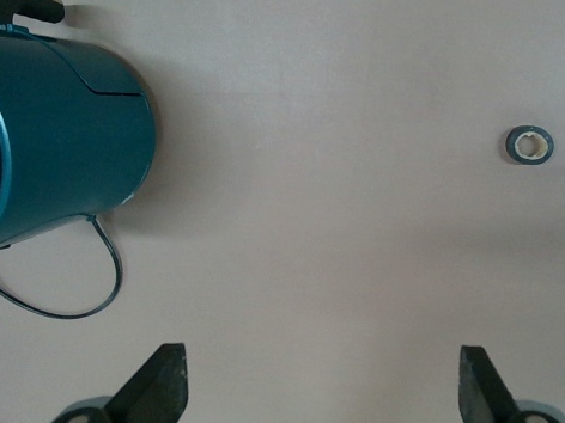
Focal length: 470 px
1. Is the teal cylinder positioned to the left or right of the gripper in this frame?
left
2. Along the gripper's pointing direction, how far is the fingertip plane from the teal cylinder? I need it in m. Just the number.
0.278
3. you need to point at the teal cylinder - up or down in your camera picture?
up
